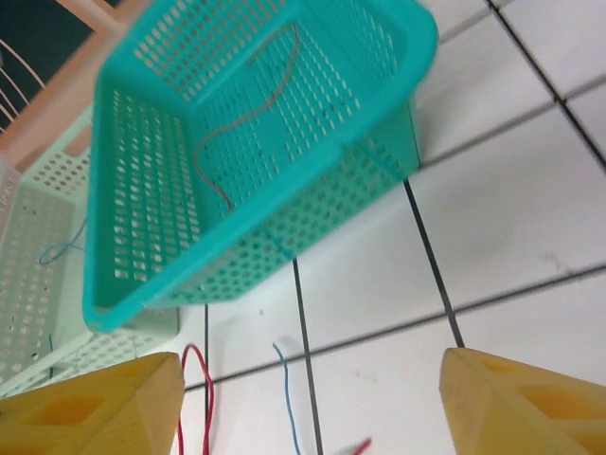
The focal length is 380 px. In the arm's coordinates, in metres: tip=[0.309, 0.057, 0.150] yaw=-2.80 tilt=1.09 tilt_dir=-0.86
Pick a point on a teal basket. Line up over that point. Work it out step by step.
Teal basket: at (331, 68)
Where the gripper would land: (464, 404)
Offset right in the picture ≈ -0.053 m
Offset up in the picture ≈ 0.283 m
Picture right, in the arm's axes = (cos(yaw), sin(yaw)) = (cos(-2.80), sin(-2.80)) = (-0.942, -0.335)
Picture up, in the arm's axes = (-sin(yaw), cos(yaw)) = (0.335, -0.942)
Move = offset right · picture right + offset up · picture up = -0.053 · (-0.942, -0.335) + 0.283 · (0.335, -0.942) = (0.145, -0.249) m
Target = tip + move = (0.309, 0.057) + (0.145, -0.249) = (0.454, -0.192) m
Distance to move = √(0.145² + (-0.249)²) = 0.288 m
Lined up before the move (within 0.02 m)? 0.288 ≥ 0.02, so no
